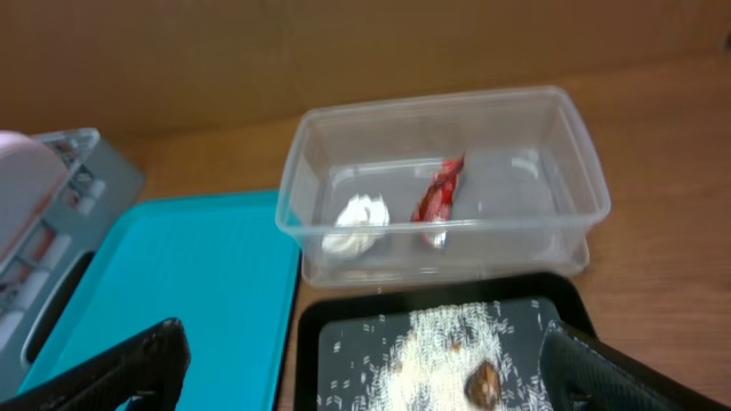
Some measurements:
Prompt: Locate the black tray and estimate the distance from the camera (centimetres).
Response: (331, 331), 40.1 cm

Prompt: Depth reading at the spot at (677, 179)?
Response: 44.0 cm

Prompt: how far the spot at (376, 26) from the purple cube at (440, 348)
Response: not in frame

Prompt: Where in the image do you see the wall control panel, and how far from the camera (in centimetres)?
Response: not in the image

Prompt: What is the true 3D distance from the spot at (448, 142) to the spot at (623, 388)?
Response: 44.8 cm

Prompt: Can the camera see the red wrapper right now?
Response: yes

